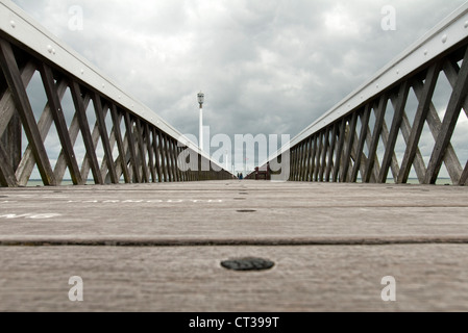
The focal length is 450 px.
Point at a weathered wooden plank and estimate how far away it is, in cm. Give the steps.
Location: (60, 123)
Edges: (43, 63), (77, 184)
Size in pixels = √((77 − 43)² + (184 − 63)²) = 126 px
Physical size ≈ 100.0 cm
Distance from the camera = focal length × physical size ÷ size in pixels = 450 × 100.0 ÷ 126 = 357.1 cm
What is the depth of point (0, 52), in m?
2.93
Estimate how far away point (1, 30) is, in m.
2.86
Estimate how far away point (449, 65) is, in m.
3.45
